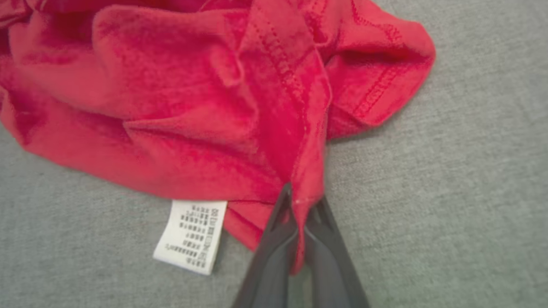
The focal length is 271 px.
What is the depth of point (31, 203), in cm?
12.2
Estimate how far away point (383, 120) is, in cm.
10.2
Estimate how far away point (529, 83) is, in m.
0.102
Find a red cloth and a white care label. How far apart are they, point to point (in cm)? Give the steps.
Red cloth: pixel (208, 83), depth ≈ 10.3 cm
White care label: pixel (191, 236), depth ≈ 9.9 cm
Offset in the image plane ≈ 5.8 cm
Depth offset = 10.3 − 9.9 = 0.4 cm
Distance = √(offset in the image plane² + depth offset²) = √(5.8² + 0.4²) = 5.8 cm
